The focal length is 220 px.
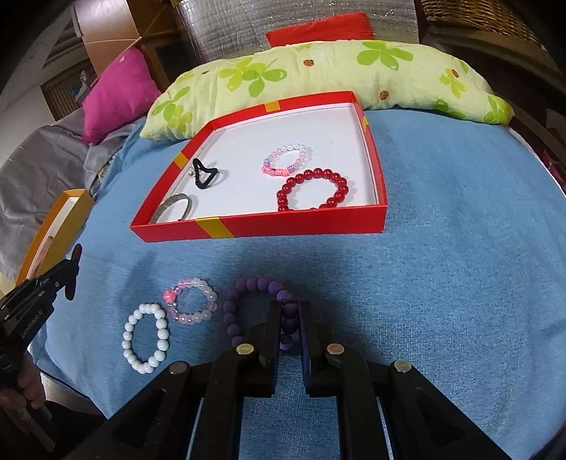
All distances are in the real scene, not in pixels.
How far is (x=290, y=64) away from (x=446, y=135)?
11.32 inches

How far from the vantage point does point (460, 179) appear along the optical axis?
0.173 meters

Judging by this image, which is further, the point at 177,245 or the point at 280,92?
the point at 280,92

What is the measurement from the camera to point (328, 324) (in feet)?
0.405

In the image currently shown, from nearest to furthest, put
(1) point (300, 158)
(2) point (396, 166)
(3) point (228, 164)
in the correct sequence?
(2) point (396, 166), (1) point (300, 158), (3) point (228, 164)

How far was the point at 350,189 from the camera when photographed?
18.9cm

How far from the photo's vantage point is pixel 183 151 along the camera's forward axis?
1.010 feet

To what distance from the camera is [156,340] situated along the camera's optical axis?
0.144m

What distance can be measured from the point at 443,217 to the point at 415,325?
98 mm

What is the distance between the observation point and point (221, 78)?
36.0cm

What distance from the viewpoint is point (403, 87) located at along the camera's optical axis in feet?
0.856

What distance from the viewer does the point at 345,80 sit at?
287mm

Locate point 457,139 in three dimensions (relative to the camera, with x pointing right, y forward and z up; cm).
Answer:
(25.2, 22.2, 14.1)

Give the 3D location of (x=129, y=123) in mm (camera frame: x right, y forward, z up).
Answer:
(-591, 618, 429)

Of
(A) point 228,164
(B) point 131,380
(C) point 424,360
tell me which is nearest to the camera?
(C) point 424,360

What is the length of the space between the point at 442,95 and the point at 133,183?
0.617m

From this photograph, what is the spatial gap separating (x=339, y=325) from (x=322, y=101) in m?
0.334

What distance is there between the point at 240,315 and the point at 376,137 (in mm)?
259

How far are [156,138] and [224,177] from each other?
0.328m

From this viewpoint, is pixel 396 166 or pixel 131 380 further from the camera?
pixel 396 166

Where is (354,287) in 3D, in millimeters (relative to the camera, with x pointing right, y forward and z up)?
(47, 134, -37)

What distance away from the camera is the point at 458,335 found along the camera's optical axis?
0.297ft
